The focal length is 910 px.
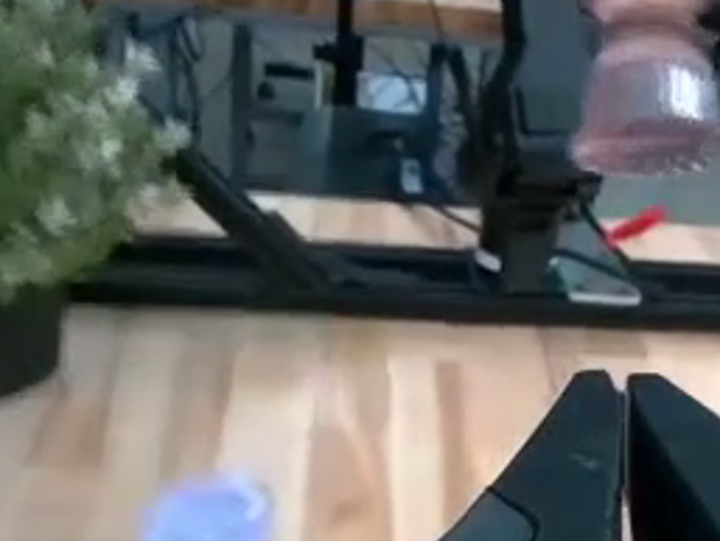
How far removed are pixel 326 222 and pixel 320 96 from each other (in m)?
2.146

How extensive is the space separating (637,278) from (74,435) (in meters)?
0.369

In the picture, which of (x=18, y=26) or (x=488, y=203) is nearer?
(x=18, y=26)

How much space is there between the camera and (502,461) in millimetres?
482

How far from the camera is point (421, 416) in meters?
0.512

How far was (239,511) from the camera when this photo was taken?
392mm

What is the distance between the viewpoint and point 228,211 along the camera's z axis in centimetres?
56.7

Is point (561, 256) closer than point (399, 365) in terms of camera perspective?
No

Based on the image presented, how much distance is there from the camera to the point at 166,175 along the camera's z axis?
1.572ft

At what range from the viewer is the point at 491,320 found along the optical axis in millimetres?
601

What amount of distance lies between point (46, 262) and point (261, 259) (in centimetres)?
19.8

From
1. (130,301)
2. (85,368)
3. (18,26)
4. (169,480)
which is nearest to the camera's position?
(18,26)

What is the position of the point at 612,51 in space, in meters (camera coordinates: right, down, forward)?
(0.063, -0.055, 0.224)

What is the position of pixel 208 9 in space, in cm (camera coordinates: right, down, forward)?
(-22.5, -40.3, 149.1)

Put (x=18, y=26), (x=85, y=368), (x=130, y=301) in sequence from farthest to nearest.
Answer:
1. (x=130, y=301)
2. (x=85, y=368)
3. (x=18, y=26)

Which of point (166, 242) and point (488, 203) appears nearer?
point (488, 203)

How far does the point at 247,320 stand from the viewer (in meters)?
0.594

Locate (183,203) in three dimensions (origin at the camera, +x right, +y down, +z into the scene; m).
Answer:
(-0.122, -0.049, 0.700)

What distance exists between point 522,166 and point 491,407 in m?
0.144

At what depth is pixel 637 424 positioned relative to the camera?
8.9 centimetres

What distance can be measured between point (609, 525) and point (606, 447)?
0.049 ft

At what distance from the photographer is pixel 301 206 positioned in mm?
739

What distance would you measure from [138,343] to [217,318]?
0.161 ft
